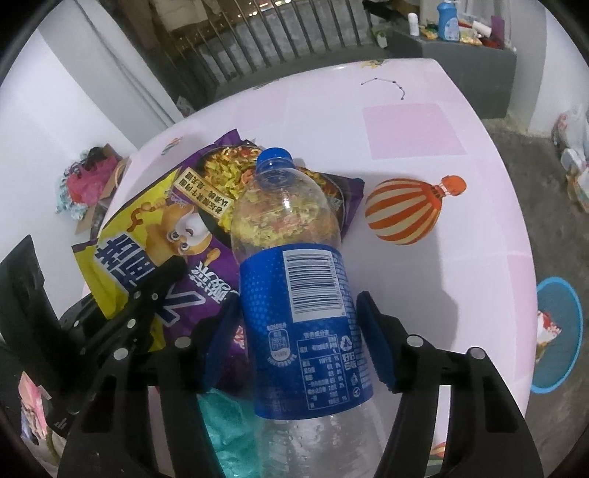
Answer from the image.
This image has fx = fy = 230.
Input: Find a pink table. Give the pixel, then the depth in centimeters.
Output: <460, 228>, 12 cm
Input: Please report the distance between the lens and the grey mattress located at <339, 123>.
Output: This photo doesn't show any grey mattress.
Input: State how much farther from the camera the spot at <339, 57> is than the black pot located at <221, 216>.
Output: I can't tell, because I don't see any black pot.
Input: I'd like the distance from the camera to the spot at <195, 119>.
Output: Estimated at 34 cm.
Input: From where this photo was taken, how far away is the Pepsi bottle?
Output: The camera is 9 cm from the Pepsi bottle.
